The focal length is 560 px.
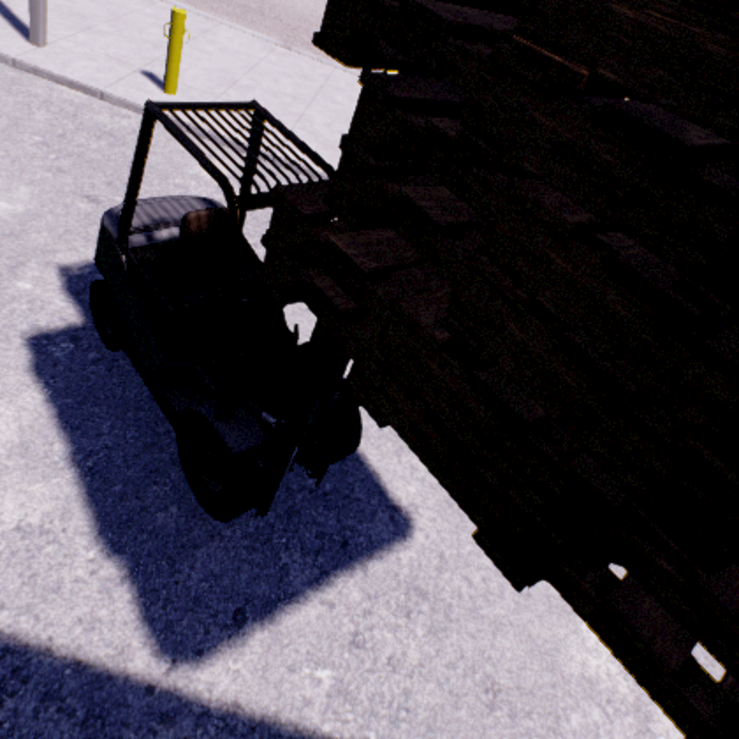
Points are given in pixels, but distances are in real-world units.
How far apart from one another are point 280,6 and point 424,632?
1609 cm

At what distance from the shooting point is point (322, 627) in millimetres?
3861

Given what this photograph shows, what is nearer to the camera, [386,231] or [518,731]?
[386,231]

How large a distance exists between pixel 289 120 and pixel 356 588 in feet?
24.4

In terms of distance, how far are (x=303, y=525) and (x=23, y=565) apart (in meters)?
1.81

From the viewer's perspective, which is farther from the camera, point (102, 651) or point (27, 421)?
point (27, 421)

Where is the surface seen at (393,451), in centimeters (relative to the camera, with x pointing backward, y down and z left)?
(-507, 69, -19)

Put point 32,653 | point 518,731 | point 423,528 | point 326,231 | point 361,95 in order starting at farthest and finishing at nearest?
point 423,528 → point 518,731 → point 32,653 → point 326,231 → point 361,95

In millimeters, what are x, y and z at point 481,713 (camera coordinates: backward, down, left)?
(-3875, 2159, -692)

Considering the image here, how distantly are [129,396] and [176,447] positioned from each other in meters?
0.61

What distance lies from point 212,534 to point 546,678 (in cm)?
251

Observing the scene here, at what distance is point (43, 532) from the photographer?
3608 millimetres

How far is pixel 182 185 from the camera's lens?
22.2 feet

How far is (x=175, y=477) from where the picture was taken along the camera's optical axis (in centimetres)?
417

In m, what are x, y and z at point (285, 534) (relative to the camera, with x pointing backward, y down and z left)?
(-4.19, 1.17, 0.62)

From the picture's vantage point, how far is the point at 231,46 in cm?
1036

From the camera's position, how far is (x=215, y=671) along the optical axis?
3469 mm

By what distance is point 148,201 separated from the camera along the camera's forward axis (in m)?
4.33

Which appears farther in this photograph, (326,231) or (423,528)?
(423,528)

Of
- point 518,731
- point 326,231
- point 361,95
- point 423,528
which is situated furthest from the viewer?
point 423,528

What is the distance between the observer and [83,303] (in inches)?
195

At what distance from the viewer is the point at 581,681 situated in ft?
14.0

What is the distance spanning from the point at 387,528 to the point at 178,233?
2808mm
